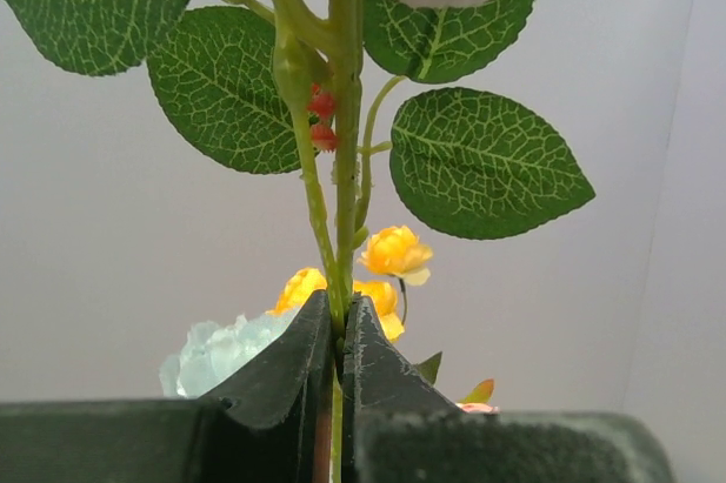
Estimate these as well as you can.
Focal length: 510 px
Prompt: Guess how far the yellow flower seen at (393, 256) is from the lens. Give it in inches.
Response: 15.3 inches

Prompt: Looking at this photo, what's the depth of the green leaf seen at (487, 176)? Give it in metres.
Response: 0.099 metres

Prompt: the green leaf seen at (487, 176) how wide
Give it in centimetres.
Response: 3.3 centimetres

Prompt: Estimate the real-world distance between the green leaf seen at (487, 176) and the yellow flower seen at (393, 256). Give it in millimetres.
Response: 293 millimetres

